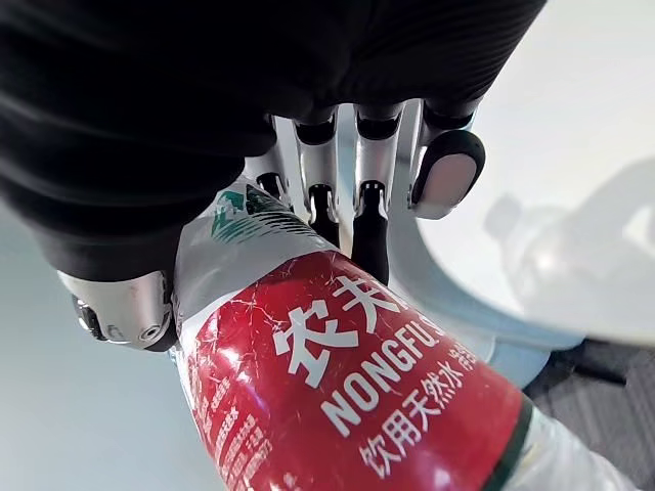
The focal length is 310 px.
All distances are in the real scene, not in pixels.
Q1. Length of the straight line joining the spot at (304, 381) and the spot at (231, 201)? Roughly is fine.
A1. about 62 mm

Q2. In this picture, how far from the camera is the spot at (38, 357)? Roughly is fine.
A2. about 833 mm

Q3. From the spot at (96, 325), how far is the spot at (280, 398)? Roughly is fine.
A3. about 61 mm

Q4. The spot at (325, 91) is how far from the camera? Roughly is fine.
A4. about 69 mm

